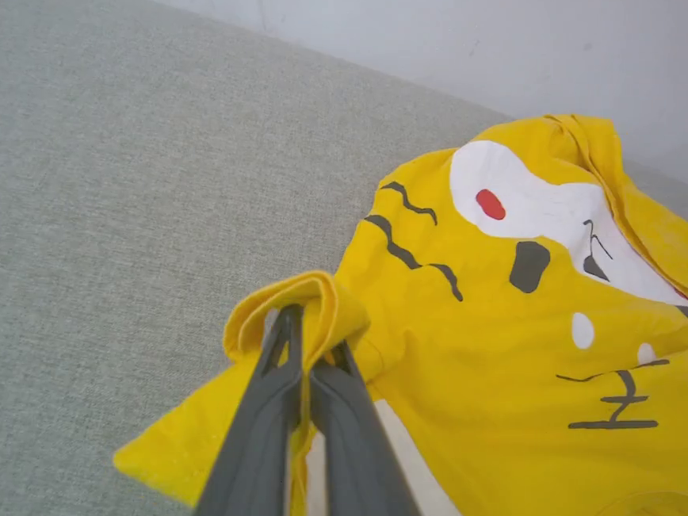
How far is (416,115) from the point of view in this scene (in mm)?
323

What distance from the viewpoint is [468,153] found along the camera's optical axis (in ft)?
0.874

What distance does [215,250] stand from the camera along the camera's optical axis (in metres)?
0.192

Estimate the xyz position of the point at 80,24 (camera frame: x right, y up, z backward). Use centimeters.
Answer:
(-19.7, 17.5, -27.3)

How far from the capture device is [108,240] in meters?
0.179

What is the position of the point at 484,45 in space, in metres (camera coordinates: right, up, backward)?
(0.168, 0.255, -0.475)

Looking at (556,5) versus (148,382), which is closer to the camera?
(148,382)

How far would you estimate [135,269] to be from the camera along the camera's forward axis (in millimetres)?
175

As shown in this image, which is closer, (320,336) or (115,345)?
(320,336)

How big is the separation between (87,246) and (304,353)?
0.146 m

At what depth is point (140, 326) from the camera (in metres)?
0.163

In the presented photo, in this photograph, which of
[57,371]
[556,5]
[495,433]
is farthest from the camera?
[556,5]

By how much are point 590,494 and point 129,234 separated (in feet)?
0.785

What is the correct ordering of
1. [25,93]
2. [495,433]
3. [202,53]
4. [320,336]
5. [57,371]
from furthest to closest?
1. [202,53]
2. [25,93]
3. [495,433]
4. [57,371]
5. [320,336]

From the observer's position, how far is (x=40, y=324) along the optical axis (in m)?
0.153

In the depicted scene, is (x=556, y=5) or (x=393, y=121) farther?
(x=556, y=5)

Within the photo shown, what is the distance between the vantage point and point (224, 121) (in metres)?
0.250

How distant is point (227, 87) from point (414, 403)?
0.786 feet

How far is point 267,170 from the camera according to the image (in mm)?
233

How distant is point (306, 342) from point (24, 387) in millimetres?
131

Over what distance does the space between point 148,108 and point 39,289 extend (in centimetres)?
13.4

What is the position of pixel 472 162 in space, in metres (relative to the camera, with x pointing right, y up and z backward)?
(0.085, 0.063, -0.265)

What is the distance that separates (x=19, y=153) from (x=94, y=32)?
0.137m
